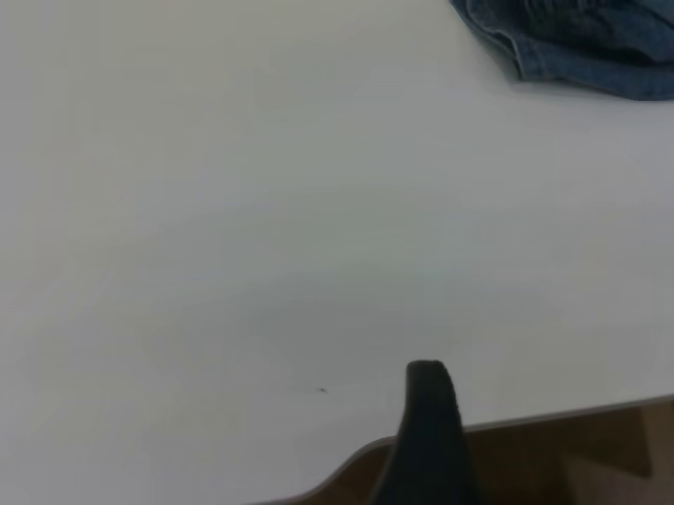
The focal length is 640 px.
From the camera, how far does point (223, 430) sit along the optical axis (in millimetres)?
395

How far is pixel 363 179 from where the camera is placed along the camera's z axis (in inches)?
19.41

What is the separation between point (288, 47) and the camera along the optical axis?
1.842 ft

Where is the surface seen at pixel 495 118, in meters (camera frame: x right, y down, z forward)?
(0.123, -0.114, 0.521)

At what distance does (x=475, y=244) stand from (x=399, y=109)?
13.8cm

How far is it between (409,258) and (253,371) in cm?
13.4

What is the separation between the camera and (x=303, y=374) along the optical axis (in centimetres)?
41.3

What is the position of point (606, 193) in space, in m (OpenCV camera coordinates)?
(0.195, -0.049, 0.482)

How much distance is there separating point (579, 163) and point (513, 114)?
67 mm

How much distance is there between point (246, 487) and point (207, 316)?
0.12 m

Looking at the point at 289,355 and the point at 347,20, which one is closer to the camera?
the point at 289,355

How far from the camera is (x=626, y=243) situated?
0.46 m

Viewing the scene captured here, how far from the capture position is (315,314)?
436mm

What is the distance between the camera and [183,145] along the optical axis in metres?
0.51

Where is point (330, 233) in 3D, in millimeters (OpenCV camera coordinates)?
(-9, -19, 469)

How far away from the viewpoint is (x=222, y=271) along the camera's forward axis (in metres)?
0.46

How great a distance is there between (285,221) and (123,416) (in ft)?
0.56

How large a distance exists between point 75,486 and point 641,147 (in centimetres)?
46.0

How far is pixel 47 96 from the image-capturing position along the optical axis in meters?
0.53
